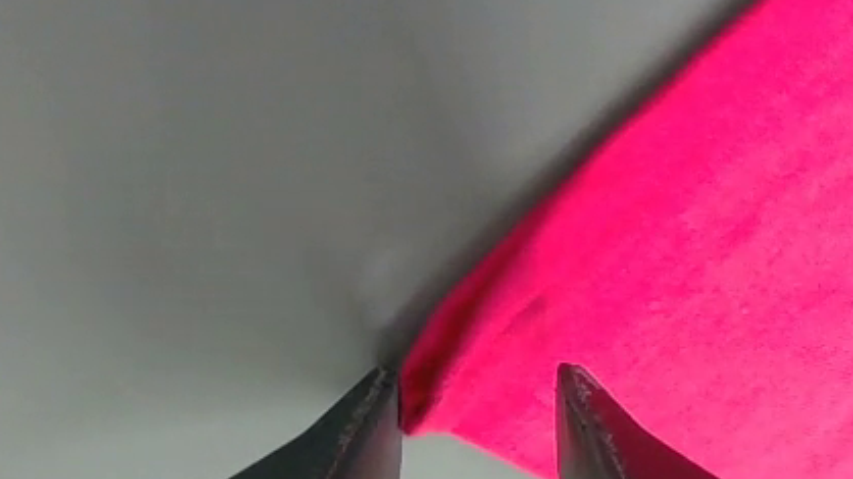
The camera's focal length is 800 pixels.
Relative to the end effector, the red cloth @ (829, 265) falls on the right.
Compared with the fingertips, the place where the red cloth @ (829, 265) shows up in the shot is higher.
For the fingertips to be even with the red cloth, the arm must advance 1.5 inches.
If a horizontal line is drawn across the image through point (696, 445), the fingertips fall above it.
